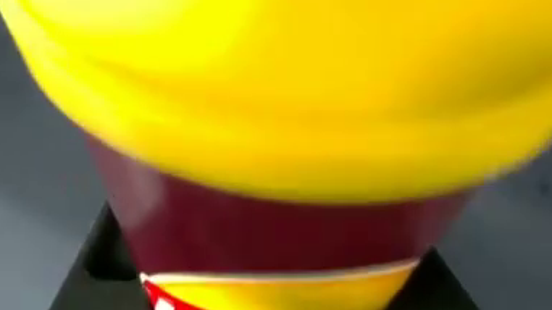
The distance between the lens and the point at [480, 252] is 11.1 in.
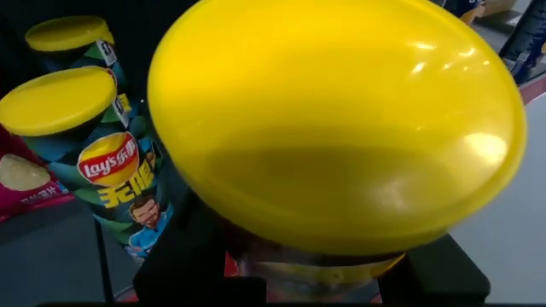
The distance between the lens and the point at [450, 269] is 3.2 in.
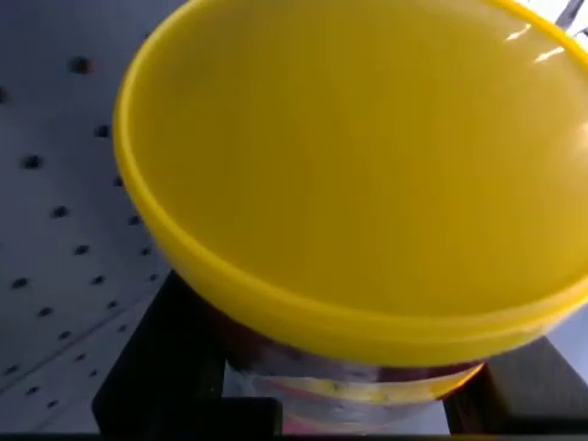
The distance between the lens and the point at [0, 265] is 6.2 in.
